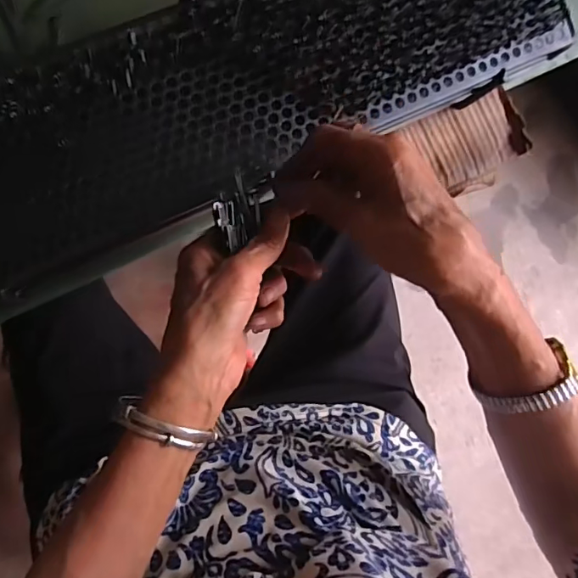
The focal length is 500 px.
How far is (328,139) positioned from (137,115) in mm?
139

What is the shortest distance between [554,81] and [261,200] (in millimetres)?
1258

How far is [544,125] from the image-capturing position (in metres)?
1.390

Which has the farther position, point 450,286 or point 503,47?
point 503,47

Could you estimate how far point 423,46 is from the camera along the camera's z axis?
1.371ft

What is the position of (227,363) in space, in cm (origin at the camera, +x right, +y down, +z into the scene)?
(-3.8, 4.4, 29.4)

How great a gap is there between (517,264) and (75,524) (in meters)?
1.265

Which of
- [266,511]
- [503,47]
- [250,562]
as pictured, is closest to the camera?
[250,562]

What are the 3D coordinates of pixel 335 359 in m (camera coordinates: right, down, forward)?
(0.045, 0.074, 0.535)

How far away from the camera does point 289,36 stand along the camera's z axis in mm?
376

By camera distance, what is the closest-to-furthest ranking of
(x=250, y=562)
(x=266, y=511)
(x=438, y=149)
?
1. (x=250, y=562)
2. (x=266, y=511)
3. (x=438, y=149)

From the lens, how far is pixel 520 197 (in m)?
1.292

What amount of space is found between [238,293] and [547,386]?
0.657 ft

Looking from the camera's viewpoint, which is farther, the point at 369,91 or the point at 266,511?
the point at 369,91

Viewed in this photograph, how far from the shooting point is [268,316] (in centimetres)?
33.4

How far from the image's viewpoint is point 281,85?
384mm

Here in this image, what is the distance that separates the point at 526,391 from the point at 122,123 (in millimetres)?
322

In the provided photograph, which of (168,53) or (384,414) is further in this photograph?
(384,414)

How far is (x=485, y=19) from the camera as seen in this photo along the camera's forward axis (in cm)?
43.4

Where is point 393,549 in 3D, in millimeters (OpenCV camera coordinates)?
(62, 161, 321)

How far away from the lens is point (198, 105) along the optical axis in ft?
1.210

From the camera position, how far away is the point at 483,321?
311 millimetres

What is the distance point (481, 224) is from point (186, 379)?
1.177 metres
